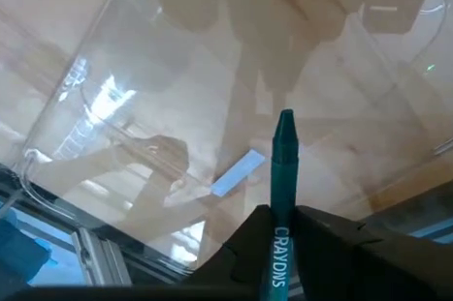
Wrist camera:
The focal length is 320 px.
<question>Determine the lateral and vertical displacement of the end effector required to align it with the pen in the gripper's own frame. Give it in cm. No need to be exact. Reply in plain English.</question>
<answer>Approximately 0 cm to the left and 2 cm up.</answer>
